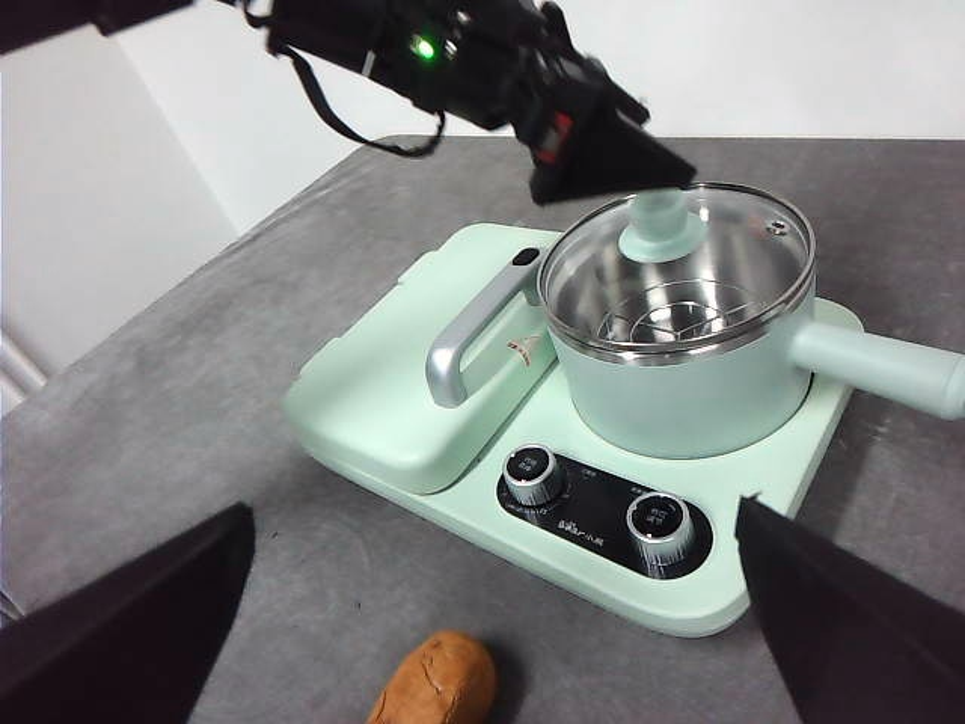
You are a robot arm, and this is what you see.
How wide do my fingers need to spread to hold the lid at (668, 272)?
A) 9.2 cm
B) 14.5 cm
A) 9.2 cm
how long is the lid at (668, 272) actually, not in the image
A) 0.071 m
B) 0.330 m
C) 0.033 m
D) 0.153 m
D) 0.153 m
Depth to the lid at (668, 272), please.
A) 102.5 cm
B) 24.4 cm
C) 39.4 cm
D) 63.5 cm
C) 39.4 cm
